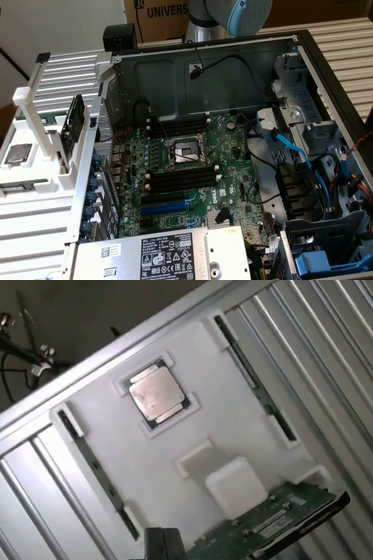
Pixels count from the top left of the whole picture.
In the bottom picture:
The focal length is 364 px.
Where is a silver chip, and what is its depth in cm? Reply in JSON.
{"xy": [156, 394], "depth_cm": 33.8}
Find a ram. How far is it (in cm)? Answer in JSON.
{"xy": [252, 379], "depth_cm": 33.6}
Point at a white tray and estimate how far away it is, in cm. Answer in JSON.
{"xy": [209, 417], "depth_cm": 35.0}
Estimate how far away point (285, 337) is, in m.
0.363
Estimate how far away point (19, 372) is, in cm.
120.9
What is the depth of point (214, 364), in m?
0.353
